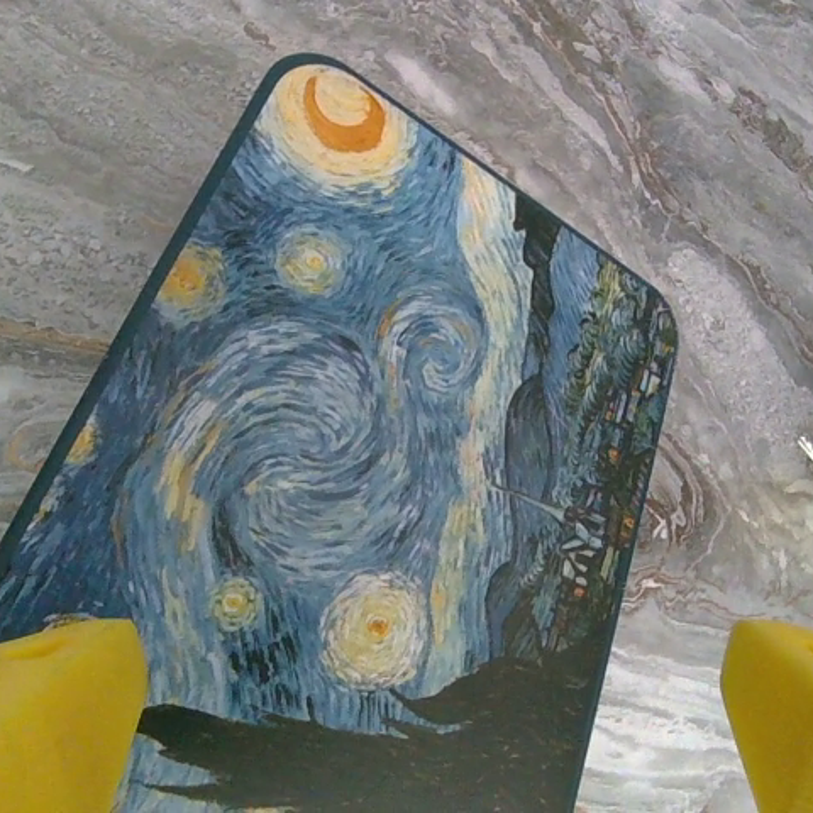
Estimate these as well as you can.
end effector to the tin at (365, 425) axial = 2 inches
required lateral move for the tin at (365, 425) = left
